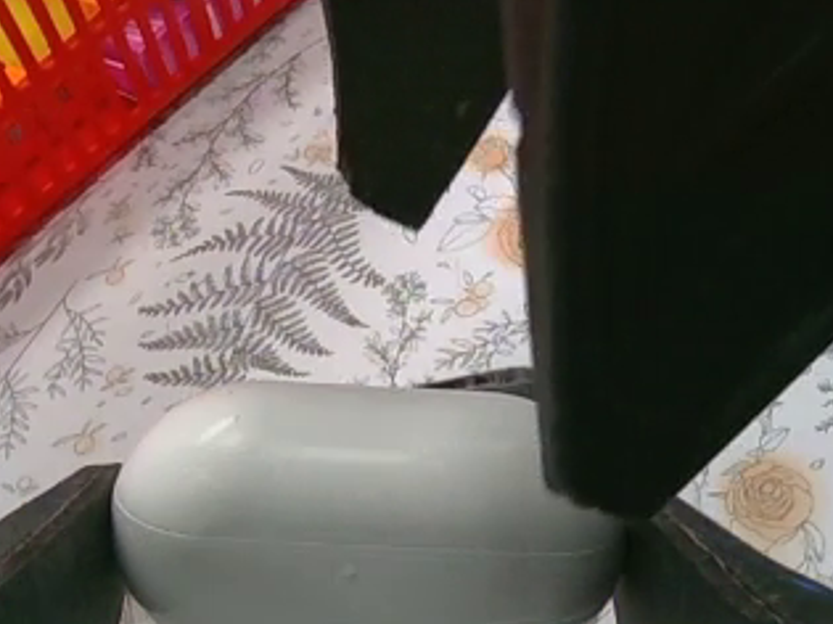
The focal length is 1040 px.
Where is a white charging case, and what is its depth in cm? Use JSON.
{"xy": [300, 522], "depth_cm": 12.5}
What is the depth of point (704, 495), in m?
0.336
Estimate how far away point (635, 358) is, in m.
0.089
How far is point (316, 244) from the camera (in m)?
0.443
